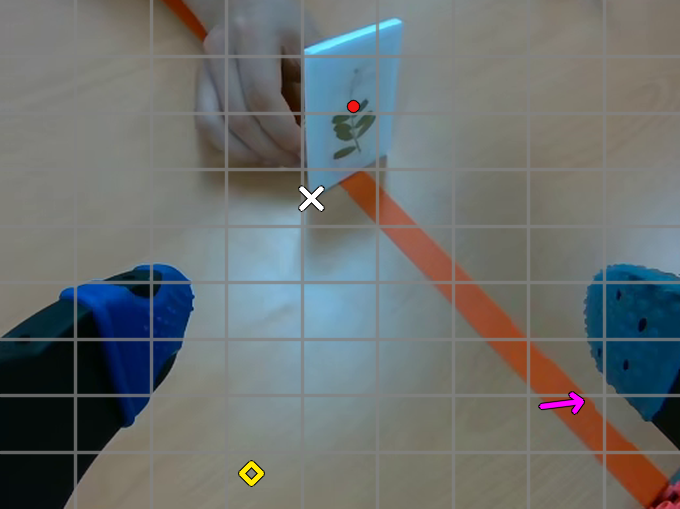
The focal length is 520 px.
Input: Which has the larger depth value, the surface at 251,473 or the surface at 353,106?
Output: surface at 353,106
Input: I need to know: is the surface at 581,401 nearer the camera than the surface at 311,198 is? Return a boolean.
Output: True
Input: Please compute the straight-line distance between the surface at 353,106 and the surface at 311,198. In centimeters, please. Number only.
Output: 6.1
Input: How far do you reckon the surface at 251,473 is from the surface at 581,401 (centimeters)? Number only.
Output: 16.5
